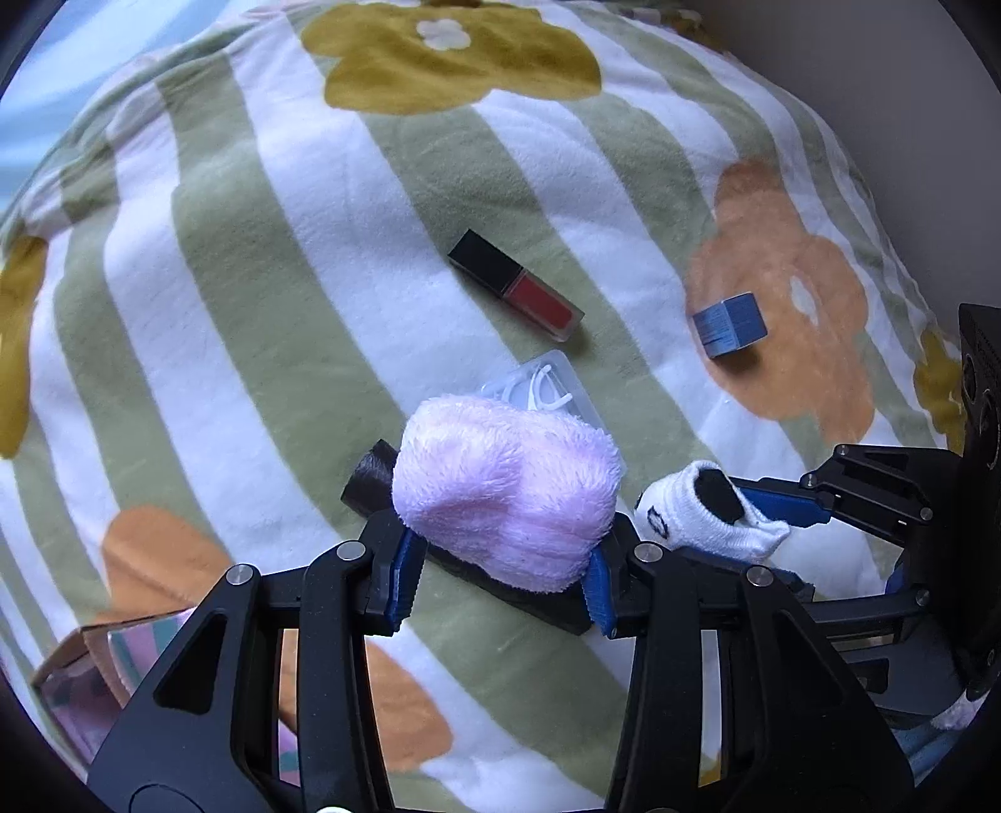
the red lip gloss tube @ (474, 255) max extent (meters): 0.08
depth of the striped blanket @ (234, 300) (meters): 0.19
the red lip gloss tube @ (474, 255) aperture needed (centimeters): 2
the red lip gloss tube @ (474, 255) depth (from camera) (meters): 0.21
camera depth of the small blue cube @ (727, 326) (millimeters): 229
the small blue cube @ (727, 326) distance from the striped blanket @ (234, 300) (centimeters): 32
